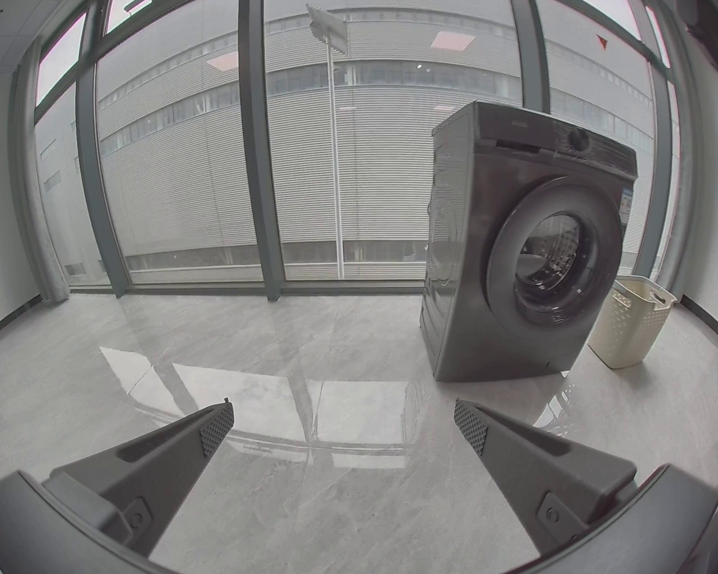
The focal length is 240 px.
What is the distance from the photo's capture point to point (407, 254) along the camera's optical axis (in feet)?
4.465

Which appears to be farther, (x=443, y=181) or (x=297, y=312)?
(x=297, y=312)

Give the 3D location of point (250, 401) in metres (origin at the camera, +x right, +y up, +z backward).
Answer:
(-0.364, -0.393, -0.702)

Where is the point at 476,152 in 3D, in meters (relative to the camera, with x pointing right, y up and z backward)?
(0.264, 0.296, -0.453)

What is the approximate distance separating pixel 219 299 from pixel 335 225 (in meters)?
0.873

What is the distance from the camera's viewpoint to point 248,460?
1.691 ft

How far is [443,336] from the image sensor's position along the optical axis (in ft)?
2.343

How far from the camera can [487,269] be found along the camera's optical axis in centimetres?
57.5

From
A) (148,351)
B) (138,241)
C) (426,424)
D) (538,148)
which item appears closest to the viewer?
(538,148)

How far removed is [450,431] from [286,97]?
5.230 feet

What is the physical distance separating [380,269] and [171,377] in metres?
1.205

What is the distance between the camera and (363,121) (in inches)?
41.14

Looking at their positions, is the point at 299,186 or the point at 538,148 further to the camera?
the point at 299,186

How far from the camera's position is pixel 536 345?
681 millimetres

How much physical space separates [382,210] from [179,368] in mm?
1253

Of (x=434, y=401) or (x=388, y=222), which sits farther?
(x=388, y=222)

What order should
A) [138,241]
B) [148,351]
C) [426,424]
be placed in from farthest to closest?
[138,241], [148,351], [426,424]

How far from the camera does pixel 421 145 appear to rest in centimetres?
109.3

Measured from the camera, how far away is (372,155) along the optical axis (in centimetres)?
112.4

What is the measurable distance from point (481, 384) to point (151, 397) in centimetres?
123.2

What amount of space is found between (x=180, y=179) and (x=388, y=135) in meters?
1.259

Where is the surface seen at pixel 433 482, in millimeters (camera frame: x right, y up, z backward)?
(199, -493, -479)

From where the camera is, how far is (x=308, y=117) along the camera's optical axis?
1.034 m
